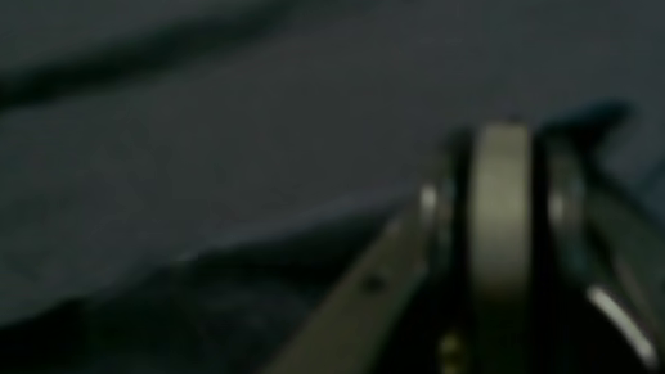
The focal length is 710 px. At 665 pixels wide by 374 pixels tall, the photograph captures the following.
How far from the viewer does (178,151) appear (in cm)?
26.4

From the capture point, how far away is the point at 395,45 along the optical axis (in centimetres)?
24.9

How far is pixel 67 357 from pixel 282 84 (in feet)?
0.35

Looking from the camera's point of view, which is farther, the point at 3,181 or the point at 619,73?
the point at 3,181

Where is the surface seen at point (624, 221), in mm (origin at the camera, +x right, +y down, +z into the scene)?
(38, 4, 87)

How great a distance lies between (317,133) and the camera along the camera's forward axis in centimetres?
24.7

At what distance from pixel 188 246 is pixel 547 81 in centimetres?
12.8

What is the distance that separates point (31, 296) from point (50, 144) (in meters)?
0.07

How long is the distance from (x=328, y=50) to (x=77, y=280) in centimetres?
10.8

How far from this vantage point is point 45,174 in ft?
0.92

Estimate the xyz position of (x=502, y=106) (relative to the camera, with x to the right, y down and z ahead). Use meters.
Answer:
(0.055, -0.027, 0.226)

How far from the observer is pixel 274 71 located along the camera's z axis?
26.2 centimetres

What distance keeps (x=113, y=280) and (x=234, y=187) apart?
47 millimetres

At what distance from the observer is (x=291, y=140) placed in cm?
25.0

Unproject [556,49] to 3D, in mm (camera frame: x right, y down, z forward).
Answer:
(73, -46, 226)

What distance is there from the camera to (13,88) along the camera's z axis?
0.30 m

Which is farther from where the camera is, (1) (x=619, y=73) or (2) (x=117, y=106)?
(2) (x=117, y=106)

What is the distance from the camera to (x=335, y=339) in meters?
0.08

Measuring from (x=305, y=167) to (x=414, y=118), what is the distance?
3.9cm

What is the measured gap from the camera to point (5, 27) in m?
0.31
